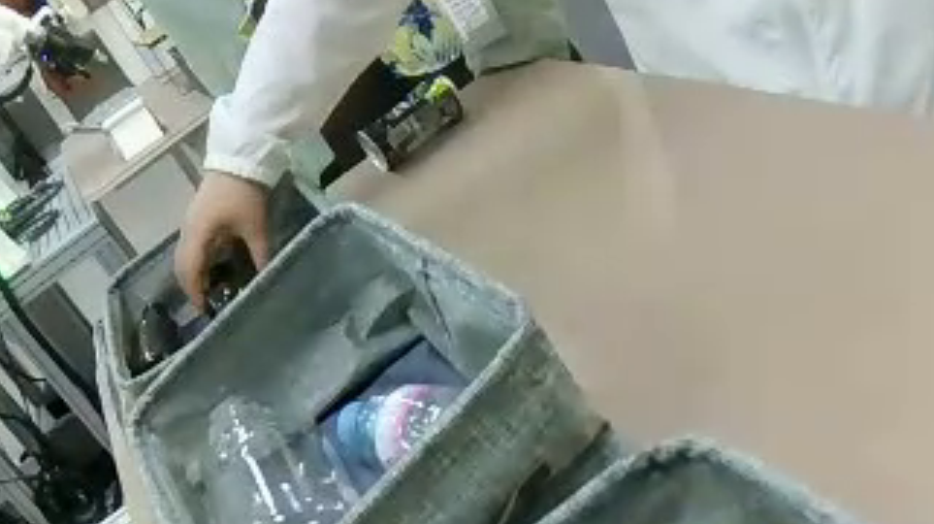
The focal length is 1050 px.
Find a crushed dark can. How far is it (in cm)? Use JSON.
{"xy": [432, 109], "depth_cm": 109.8}
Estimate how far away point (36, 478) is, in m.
2.47
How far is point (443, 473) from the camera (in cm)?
47.1
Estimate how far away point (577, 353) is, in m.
0.64
